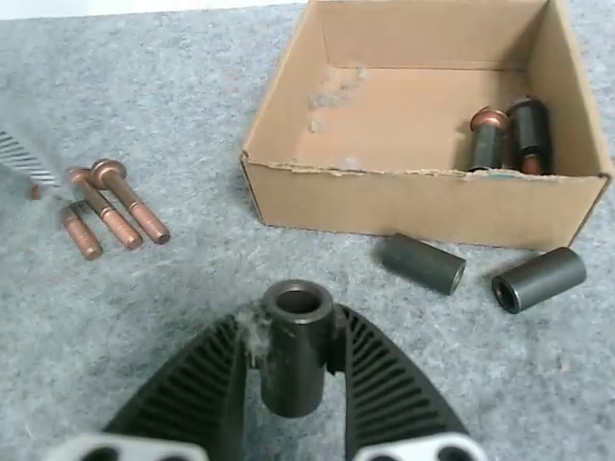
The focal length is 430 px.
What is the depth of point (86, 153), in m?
0.299
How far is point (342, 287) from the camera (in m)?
0.207
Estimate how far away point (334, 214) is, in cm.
21.5
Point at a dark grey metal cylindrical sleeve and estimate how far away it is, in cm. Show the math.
Pixel: (550, 274)
Edge pixels: (530, 261), (548, 298)
Size in the image = sqrt((548 - 530)^2 + (298 - 261)^2) = 41 px
Physical size: about 1.7 cm
Distance = focal length * physical size / size in the image = 430 * 1.7 / 41 = 17.8 cm
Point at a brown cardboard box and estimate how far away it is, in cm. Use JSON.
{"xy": [357, 146], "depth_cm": 26.6}
